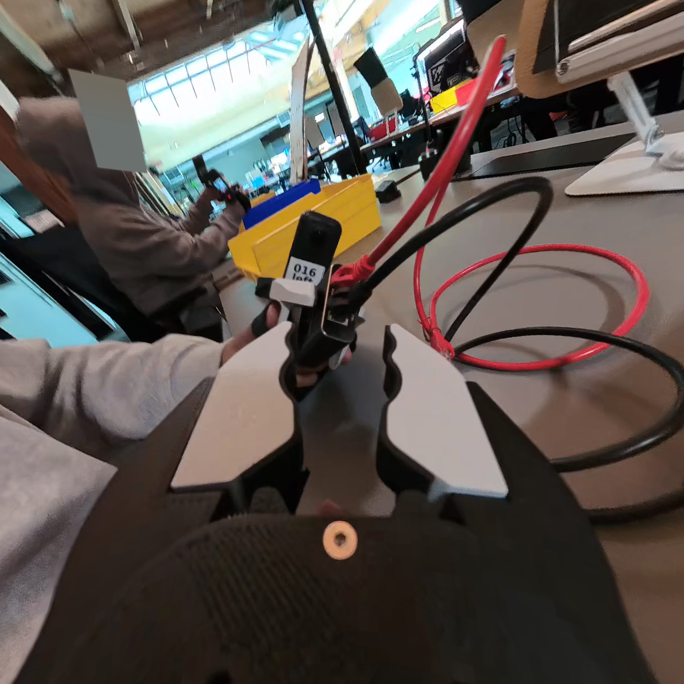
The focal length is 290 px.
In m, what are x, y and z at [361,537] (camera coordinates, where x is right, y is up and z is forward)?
(0.003, -0.035, 0.051)

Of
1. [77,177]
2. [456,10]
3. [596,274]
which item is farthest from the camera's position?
[456,10]

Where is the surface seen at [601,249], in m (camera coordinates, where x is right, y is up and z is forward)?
(0.236, 0.084, 0.261)

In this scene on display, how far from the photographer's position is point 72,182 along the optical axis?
82.8 cm

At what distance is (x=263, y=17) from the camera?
185.52 inches

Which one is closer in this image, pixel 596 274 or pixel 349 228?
pixel 596 274

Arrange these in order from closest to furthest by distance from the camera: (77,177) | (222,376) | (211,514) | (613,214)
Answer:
1. (211,514)
2. (222,376)
3. (613,214)
4. (77,177)

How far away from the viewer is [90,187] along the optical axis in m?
0.842

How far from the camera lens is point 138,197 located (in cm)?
93.8

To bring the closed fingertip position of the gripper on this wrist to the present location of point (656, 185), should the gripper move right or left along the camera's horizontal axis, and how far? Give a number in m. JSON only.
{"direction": "right", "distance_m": 0.341}

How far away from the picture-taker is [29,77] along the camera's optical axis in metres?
3.890

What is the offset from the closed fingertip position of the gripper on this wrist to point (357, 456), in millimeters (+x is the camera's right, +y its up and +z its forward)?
(12, -92, 67)

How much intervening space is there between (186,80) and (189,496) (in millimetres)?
7194

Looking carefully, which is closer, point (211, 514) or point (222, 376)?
point (211, 514)

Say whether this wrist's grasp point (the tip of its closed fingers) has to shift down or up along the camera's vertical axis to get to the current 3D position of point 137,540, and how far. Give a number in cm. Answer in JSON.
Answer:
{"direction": "down", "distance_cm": 4.4}

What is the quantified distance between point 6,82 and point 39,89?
335mm

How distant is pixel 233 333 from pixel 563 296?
0.449 metres

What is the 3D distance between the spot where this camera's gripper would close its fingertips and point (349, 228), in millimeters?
478

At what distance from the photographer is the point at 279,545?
4.9 centimetres

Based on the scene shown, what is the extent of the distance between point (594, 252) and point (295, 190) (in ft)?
2.724

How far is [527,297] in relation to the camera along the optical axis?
0.268m

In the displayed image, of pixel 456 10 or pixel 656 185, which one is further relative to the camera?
pixel 456 10

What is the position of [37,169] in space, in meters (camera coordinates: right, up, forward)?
(-1.413, 0.800, 1.331)

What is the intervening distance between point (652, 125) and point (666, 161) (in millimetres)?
60

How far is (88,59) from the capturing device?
4.189m

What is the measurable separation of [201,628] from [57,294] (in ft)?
19.241

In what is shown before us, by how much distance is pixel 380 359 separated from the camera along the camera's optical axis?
0.287 m
